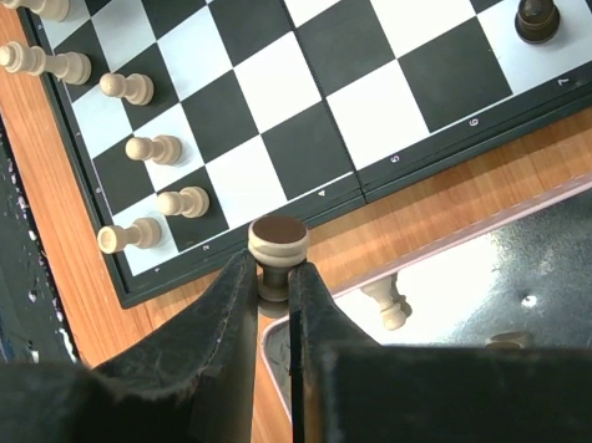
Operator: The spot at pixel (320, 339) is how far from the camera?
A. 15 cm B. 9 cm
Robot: B
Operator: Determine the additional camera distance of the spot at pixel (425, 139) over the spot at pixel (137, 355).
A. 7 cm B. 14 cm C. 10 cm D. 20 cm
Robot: B
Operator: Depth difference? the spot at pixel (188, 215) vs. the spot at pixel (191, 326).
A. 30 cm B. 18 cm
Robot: B
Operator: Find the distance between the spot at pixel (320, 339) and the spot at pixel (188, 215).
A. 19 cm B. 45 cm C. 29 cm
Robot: A
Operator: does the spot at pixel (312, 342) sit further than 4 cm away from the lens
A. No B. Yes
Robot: B
